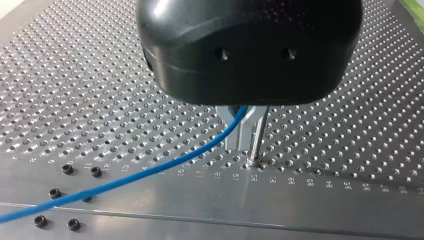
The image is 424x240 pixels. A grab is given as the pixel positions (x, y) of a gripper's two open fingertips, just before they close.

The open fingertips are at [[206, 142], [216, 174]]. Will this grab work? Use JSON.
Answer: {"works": false, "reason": "off_balance"}

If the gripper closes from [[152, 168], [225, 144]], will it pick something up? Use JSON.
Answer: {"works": true}

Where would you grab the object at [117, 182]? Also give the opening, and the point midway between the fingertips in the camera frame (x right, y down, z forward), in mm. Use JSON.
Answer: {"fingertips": [[134, 168], [140, 190]], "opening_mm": 30, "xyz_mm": [-81, 52, 316]}

